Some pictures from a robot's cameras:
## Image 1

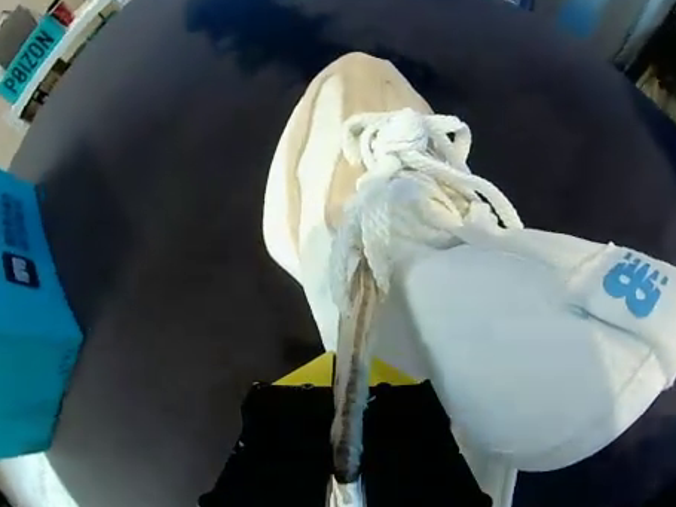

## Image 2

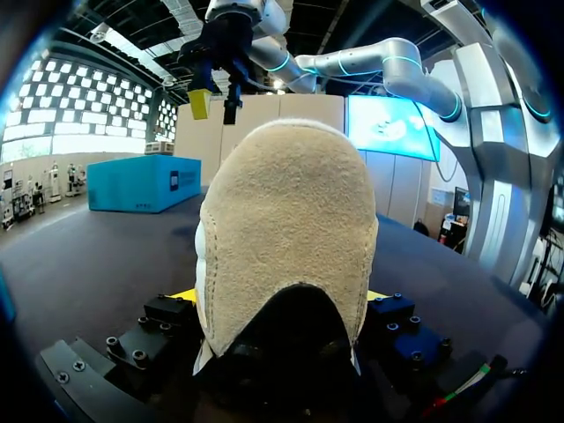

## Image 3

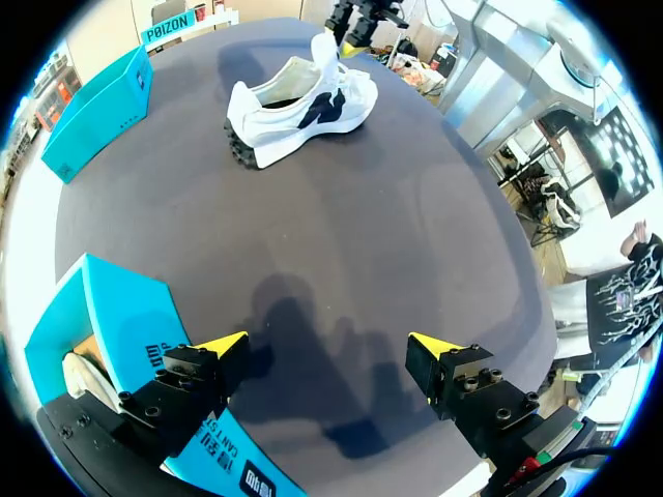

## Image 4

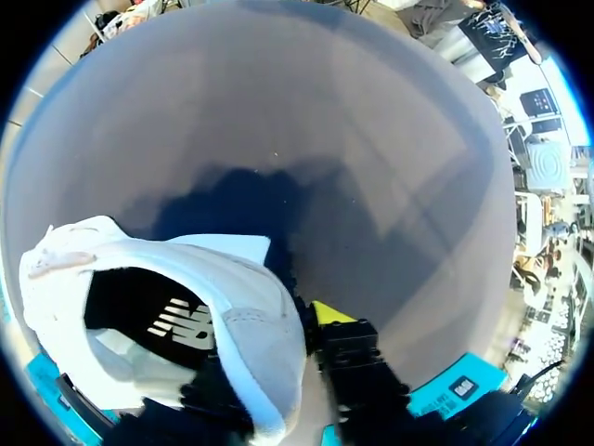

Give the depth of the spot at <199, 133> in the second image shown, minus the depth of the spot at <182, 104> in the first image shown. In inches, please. 77.7 inches
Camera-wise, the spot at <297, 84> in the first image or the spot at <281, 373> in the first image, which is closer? the spot at <281, 373> in the first image
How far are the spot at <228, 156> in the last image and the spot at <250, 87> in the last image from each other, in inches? 2.7 inches
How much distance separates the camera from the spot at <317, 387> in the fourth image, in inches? 6.6 inches
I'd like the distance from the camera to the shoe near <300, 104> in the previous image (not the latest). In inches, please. 9.0 inches
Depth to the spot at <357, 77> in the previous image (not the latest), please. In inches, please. 10.8 inches
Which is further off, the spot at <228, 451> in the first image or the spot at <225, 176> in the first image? the spot at <225, 176> in the first image
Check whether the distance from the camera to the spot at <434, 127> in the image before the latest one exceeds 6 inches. yes
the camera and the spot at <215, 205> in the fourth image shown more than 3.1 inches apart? yes
